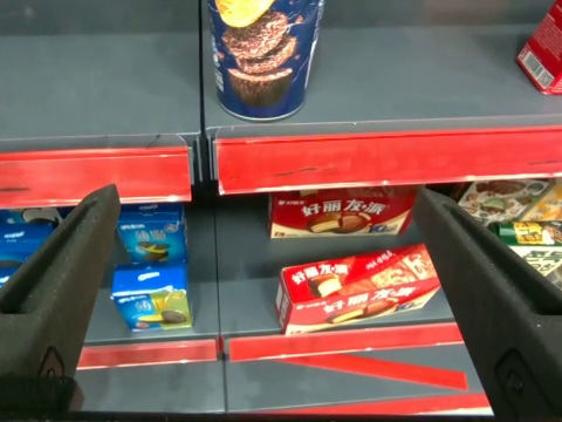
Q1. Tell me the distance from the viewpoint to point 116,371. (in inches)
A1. 26.2 inches

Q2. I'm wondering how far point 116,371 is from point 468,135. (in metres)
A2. 0.669 metres

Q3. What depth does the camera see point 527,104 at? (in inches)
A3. 11.9 inches

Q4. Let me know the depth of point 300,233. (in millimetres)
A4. 685 millimetres

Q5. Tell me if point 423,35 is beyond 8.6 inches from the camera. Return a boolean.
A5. true

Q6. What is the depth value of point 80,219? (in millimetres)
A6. 98 millimetres

